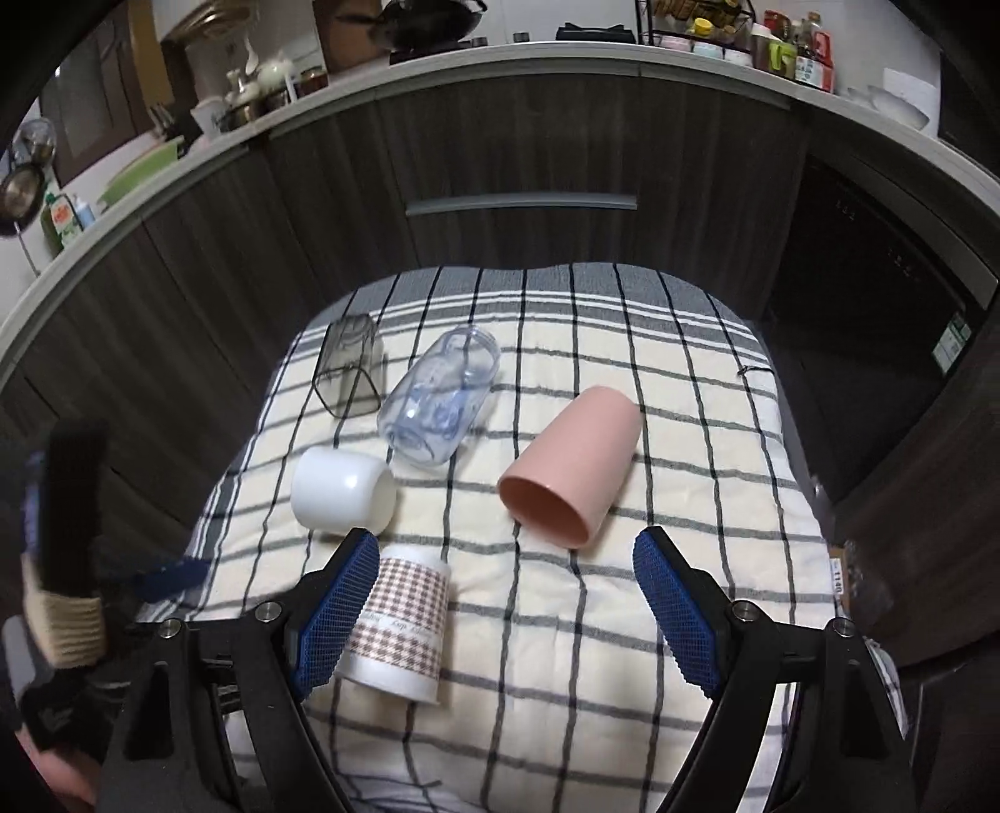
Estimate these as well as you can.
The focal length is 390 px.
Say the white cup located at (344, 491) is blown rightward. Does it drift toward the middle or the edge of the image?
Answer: the middle
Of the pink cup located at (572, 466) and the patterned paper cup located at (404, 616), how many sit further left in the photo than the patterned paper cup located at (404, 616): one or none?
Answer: none
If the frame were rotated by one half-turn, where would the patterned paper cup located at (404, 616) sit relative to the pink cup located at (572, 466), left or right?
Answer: right
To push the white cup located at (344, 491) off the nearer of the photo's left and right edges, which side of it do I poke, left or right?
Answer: right
